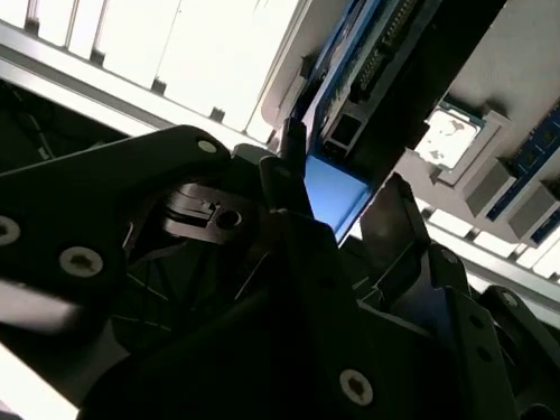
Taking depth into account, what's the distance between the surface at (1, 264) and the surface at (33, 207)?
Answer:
1.3 centimetres
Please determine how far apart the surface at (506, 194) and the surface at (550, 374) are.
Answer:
19.3 centimetres
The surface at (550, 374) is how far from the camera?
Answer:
9.5 centimetres
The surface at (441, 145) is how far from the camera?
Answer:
26.2 centimetres
